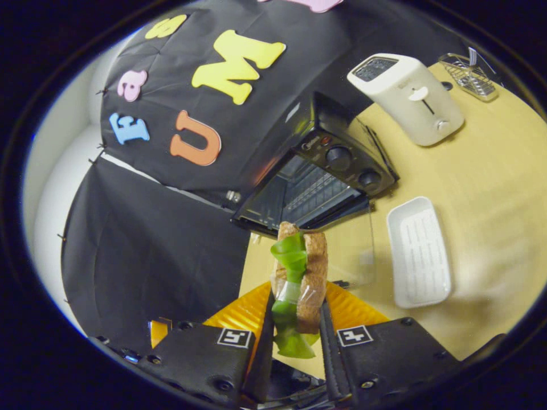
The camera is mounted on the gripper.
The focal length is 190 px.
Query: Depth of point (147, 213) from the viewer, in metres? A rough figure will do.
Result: 0.99 metres
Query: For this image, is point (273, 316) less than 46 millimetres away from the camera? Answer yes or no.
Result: no
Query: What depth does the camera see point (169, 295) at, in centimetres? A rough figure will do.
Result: 98 centimetres
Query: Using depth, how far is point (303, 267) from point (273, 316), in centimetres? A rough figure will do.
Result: 4 centimetres
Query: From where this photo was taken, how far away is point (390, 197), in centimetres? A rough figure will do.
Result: 30 centimetres
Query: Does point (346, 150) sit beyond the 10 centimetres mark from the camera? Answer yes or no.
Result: yes
